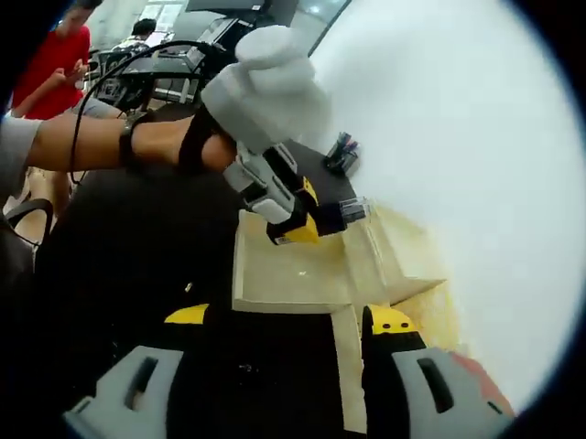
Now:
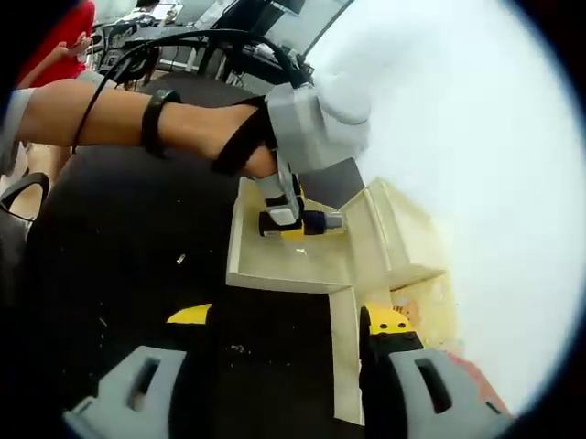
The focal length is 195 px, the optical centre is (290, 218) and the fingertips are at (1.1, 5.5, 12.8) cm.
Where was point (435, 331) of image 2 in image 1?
[437, 338]
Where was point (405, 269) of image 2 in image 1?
[402, 282]
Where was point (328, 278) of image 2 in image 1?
[328, 298]
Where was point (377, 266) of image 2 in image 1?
[373, 283]
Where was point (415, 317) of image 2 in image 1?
[417, 324]
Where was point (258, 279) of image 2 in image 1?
[263, 304]
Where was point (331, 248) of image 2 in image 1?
[330, 268]
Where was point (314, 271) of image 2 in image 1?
[315, 292]
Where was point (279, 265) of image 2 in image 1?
[282, 289]
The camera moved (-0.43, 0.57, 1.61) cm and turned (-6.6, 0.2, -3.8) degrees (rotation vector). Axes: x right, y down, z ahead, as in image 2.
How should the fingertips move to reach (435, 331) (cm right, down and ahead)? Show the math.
Match in image 1: (437, 338)
Lens distortion: too large to triangulate
Depth by eye ≈ 19.3 cm
Right of the camera ≈ 21.9 cm
Down from the camera ≈ 17.0 cm
Offset = (right, down, depth) - fingertips = (21.9, 17.0, 19.3) - (1.1, 5.5, 12.8) = (20.8, 11.5, 6.5) cm
Between the fingers? no
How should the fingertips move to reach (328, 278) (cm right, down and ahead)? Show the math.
Match in image 1: (328, 298)
Lens distortion: small
With the camera's turn undone = (328, 298) rotated by (6.6, -0.2, 3.8) degrees = (321, 275)
Disparity in x = 321 - 328 = -7 px, too small to triangulate
Depth by eye ≈ 28.8 cm
Right of the camera ≈ 5.9 cm
Down from the camera ≈ 9.3 cm
Offset = (right, down, depth) - fingertips = (5.9, 9.3, 28.8) - (1.1, 5.5, 12.8) = (4.8, 3.8, 16.0) cm
Between the fingers? no
